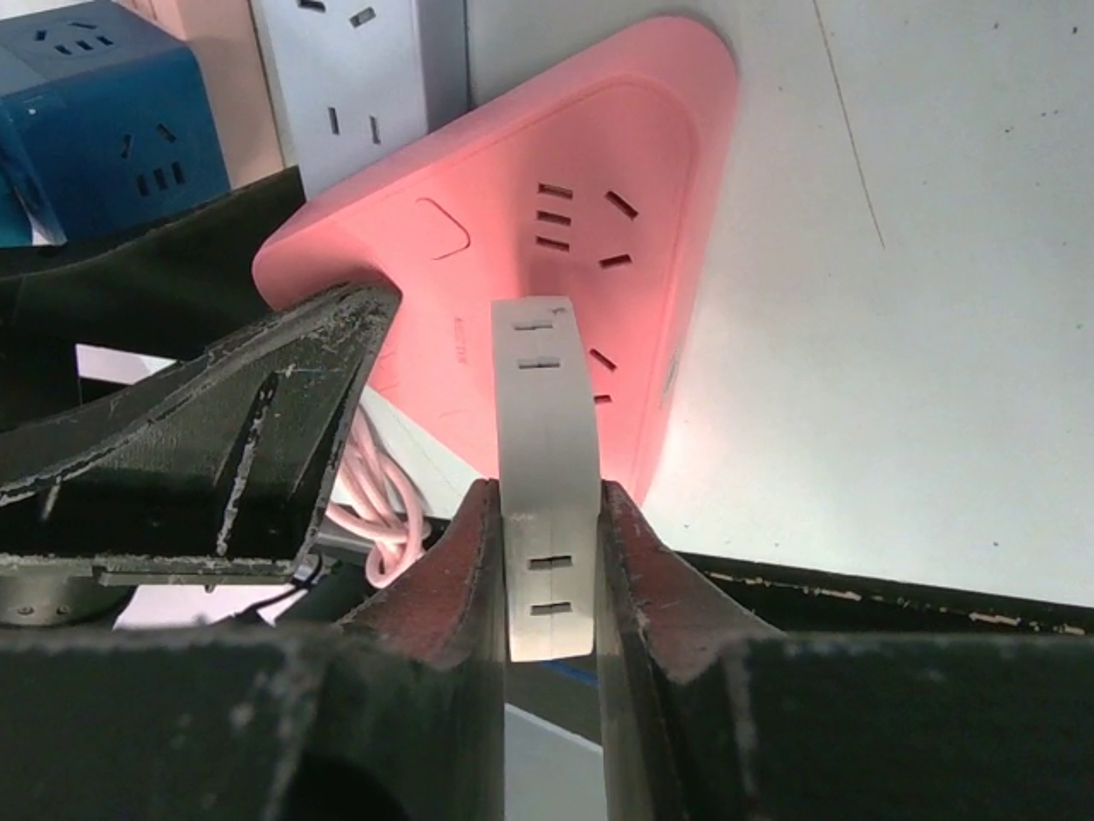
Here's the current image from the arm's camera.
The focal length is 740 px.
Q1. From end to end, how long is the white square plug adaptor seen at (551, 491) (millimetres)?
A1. Around 71 millimetres, longest side.

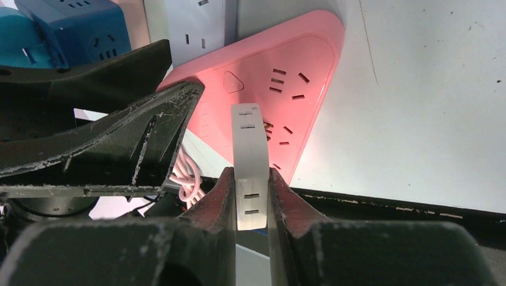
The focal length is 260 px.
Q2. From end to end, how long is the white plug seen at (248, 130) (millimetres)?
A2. Around 72 millimetres, longest side.

